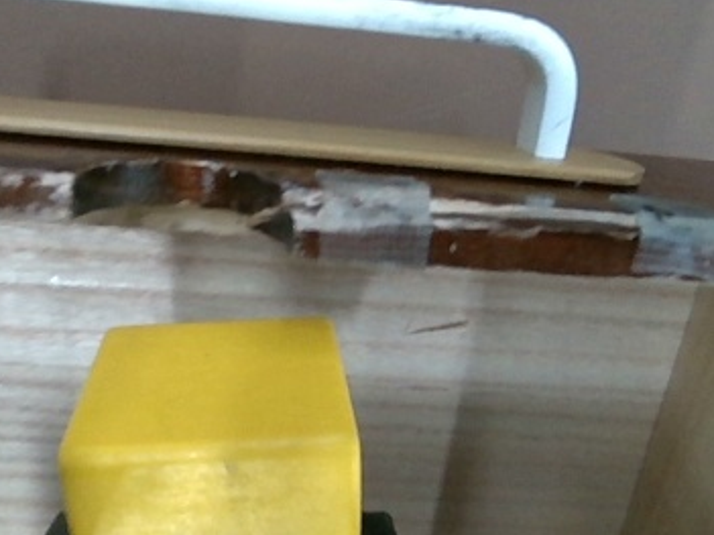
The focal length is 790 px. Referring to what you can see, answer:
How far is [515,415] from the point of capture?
0.811 feet

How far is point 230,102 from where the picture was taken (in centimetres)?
31.5

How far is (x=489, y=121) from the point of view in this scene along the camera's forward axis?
339 mm

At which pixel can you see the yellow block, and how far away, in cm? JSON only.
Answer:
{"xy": [212, 491], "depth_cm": 12.6}

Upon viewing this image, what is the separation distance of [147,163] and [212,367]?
0.041 m

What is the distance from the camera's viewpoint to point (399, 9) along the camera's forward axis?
16.5 cm

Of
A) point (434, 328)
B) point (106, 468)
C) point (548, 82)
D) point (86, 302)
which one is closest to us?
point (106, 468)

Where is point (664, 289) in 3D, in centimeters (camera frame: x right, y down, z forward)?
(8.9, 0.6, 23.9)

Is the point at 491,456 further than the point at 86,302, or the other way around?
the point at 491,456

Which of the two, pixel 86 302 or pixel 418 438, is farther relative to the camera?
pixel 418 438

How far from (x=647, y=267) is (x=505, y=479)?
122mm

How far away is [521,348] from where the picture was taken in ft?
0.781

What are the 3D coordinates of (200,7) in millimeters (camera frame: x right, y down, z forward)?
(-32, -54, 159)

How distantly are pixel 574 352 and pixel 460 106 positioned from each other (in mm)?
133

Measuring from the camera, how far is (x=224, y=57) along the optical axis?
1.009 feet

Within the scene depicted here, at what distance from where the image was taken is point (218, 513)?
0.418 ft

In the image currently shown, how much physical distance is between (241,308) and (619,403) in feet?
0.400

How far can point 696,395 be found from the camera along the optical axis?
0.787 ft
